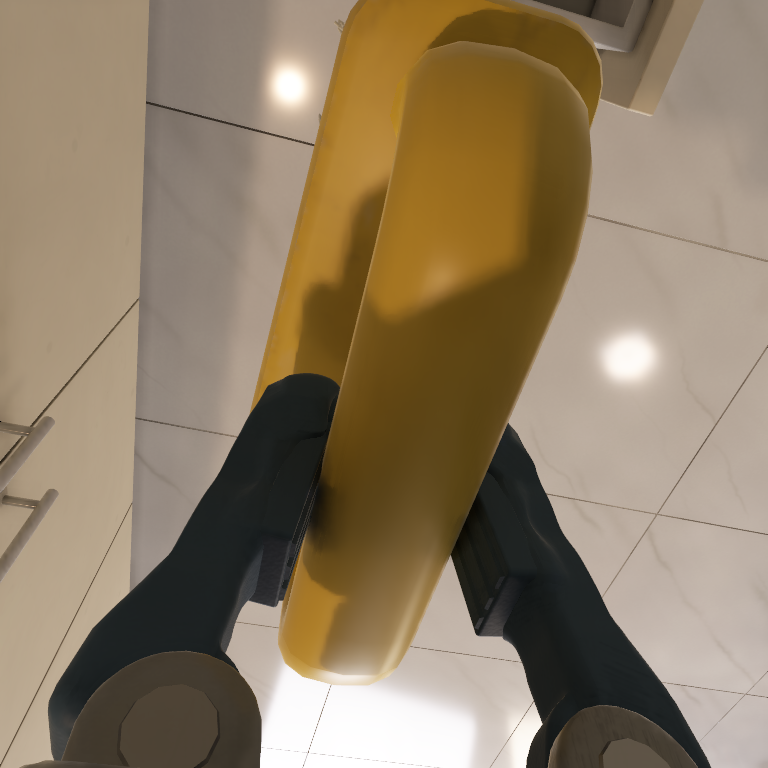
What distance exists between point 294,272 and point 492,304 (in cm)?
6.0

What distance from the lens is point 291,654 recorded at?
0.117 metres

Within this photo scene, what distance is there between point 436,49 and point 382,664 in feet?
0.347

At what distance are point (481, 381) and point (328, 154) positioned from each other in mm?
57

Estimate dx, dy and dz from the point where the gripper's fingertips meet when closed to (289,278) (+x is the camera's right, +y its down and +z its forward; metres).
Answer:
(-0.020, -0.033, 0.001)

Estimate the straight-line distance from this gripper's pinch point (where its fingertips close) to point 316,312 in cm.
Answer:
3.0

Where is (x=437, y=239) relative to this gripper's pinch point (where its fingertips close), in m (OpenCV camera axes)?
(0.006, -0.028, -0.051)

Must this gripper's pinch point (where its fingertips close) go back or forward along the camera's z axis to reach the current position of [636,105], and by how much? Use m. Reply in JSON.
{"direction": "forward", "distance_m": 0.254}

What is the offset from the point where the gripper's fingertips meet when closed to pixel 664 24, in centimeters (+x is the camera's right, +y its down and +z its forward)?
(16.7, -22.5, 23.1)

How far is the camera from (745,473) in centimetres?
130.3

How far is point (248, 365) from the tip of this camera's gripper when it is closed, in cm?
105.6

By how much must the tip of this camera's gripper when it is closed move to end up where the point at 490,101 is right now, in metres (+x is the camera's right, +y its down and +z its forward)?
(0.012, -0.045, -0.051)

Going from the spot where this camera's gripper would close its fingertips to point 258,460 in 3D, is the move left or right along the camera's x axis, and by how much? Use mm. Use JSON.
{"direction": "left", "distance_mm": 21}

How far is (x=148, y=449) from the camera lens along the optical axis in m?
1.248

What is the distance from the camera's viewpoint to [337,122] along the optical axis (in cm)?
10.7

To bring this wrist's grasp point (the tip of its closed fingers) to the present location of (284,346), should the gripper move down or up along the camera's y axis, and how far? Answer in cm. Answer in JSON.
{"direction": "up", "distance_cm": 1.9}

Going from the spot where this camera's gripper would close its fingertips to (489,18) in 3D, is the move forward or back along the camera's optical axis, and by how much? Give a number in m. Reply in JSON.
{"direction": "back", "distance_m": 0.023}

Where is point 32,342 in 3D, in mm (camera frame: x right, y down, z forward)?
(-346, -41, 584)

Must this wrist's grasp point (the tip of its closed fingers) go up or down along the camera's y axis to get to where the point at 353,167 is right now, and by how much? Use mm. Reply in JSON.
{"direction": "up", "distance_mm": 51}

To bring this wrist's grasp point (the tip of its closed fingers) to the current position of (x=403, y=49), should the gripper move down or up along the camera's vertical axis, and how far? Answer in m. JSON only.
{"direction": "up", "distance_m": 0.068}
